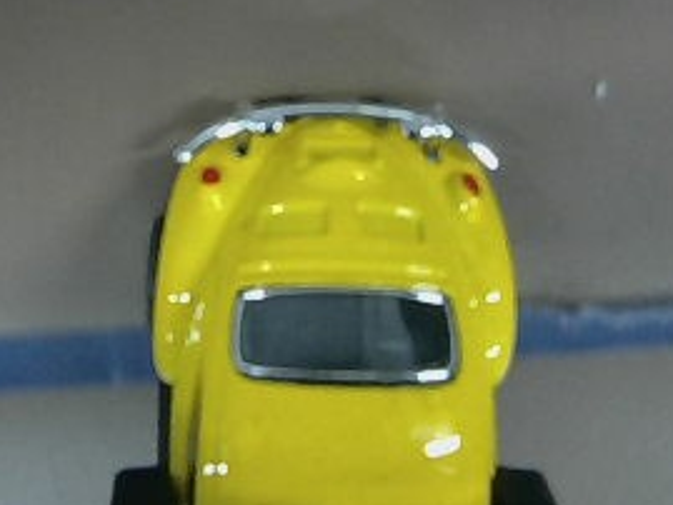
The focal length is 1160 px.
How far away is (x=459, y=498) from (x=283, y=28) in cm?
6.2

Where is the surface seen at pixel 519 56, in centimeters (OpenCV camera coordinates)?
(2.4, -2.6, 15.6)

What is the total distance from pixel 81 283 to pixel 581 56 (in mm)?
77

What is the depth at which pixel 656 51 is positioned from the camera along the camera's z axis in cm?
15.8

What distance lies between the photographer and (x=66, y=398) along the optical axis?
17.8 cm

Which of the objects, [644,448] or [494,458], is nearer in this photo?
[494,458]

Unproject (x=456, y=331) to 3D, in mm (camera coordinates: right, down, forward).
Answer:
(14, 9, 142)

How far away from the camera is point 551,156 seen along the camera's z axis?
164 mm

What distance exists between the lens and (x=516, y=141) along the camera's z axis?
163mm

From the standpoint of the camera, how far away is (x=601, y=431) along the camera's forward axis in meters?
0.19

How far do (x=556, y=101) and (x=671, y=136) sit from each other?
18 mm

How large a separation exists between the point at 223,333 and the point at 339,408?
16 millimetres

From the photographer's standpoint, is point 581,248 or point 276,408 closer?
point 276,408

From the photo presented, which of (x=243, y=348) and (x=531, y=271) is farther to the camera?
(x=531, y=271)

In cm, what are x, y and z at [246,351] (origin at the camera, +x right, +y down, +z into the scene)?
(-1.1, 1.2, 13.9)

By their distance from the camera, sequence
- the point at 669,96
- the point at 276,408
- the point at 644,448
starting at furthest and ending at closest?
the point at 644,448
the point at 669,96
the point at 276,408

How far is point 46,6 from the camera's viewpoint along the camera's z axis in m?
0.14

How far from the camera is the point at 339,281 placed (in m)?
0.14

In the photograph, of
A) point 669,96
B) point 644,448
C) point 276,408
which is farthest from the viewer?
point 644,448

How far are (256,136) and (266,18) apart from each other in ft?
0.05

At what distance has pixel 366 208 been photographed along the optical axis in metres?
0.14

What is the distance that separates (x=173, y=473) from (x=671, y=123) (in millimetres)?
82

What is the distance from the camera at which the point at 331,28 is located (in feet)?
0.49
